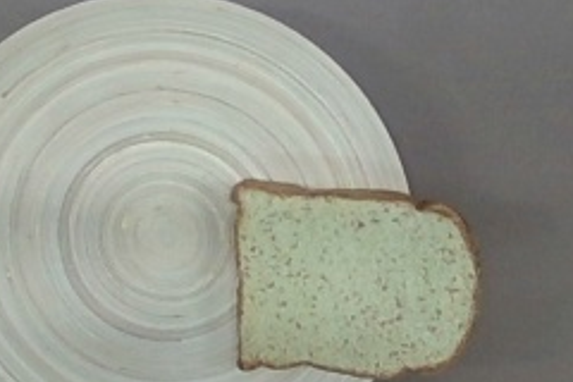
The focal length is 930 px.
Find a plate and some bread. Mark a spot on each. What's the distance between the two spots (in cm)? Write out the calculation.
Plate: at (96, 230), depth ≈ 56.8 cm
Bread: at (354, 282), depth ≈ 53.2 cm
Difference across the image ≈ 15.6 cm
Depth difference = 56.8 - 53.2 = 3.6 cm
Total distance = √(difference across the image² + depth difference²) = √(15.6² + 3.6²) = 16.0 cm
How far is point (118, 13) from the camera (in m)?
0.514
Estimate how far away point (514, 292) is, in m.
0.590
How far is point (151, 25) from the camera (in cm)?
51.9
